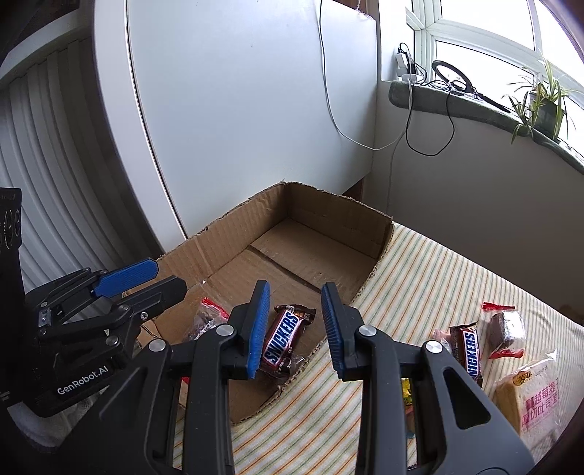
Question: Depth estimate for the open cardboard box at (329, 219), please. Give it in millimeters. Answer in JSON.
Answer: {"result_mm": 288}

Question: Need depth of the striped cloth at (438, 278) from the camera. Give it in millimeters. Answer in JSON.
Answer: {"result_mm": 232}

Question: how far away is the point at (232, 76) from the camera in this shot
Give it in millimeters. Answer in JSON.
Answer: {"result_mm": 241}

Question: What's the distance to the point at (464, 298) from the camera position, in millimeters? Answer in JSON.
Answer: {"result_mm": 203}

